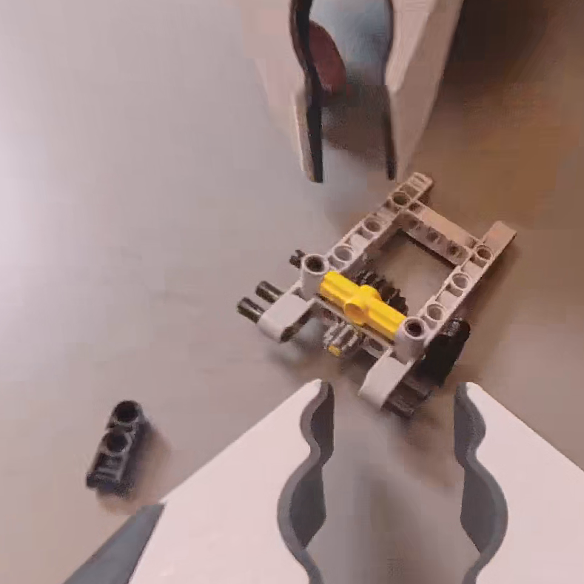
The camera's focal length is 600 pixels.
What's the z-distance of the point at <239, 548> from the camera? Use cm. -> 8.2 cm
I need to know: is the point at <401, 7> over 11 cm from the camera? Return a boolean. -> true
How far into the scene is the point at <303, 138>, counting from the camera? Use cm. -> 18.9 cm
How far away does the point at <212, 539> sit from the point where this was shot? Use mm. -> 84 mm
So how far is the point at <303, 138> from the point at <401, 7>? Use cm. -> 4.1 cm
